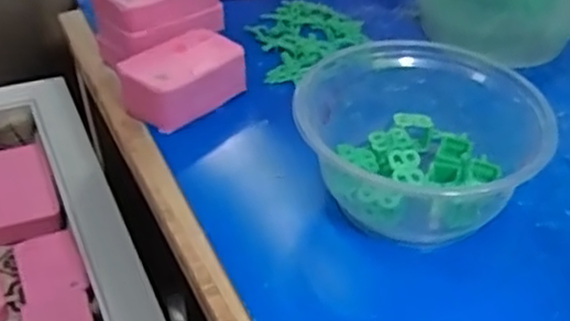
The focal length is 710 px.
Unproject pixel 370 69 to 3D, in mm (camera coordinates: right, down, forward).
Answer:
(51, -53, 416)

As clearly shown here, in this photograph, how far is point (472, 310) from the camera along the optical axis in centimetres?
35.2

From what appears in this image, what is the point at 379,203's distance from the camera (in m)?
0.367

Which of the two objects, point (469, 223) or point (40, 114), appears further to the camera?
point (40, 114)

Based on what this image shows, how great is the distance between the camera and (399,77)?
16.63 inches

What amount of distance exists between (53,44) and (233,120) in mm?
398

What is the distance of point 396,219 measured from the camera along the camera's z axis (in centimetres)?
37.9

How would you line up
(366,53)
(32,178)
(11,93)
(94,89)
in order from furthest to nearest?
(11,93)
(32,178)
(94,89)
(366,53)

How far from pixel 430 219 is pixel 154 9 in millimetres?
224

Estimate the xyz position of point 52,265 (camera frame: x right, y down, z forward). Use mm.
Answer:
(-185, 85, 612)

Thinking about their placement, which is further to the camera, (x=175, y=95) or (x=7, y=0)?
(x=7, y=0)

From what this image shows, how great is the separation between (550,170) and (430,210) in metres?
0.100

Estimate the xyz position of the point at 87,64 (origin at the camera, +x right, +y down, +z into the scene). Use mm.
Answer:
(-133, -66, 521)

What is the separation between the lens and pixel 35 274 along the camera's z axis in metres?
0.608

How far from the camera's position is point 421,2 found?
1.820 feet

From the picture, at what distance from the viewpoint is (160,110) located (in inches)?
17.64

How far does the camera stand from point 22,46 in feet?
2.607

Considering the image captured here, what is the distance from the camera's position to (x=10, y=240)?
0.641 metres

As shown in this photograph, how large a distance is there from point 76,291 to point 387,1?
341 mm

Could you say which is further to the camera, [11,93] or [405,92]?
[11,93]

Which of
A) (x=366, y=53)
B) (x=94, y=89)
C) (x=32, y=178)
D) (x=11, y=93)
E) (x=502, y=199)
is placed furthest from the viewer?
(x=11, y=93)

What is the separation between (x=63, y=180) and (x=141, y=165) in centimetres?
26.4

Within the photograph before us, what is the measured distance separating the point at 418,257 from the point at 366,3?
28.5 cm
